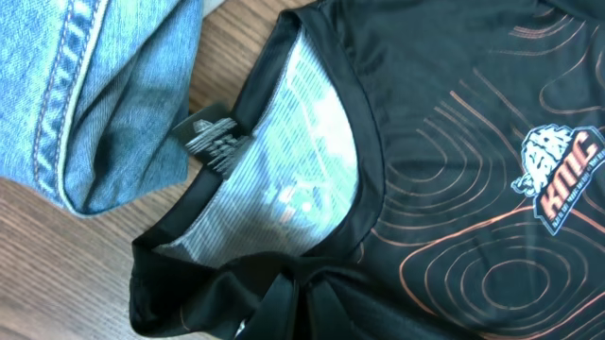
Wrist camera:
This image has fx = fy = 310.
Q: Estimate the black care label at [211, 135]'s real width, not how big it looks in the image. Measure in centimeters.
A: Approx. 2.8 centimeters.
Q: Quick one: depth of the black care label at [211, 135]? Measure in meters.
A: Approx. 0.152 meters.
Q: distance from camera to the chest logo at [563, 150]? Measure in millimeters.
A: Approx. 214 millimeters.
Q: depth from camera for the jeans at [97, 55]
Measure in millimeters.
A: Approx. 109 millimeters.
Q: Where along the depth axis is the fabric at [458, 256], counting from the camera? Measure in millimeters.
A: Approx. 208 millimeters.
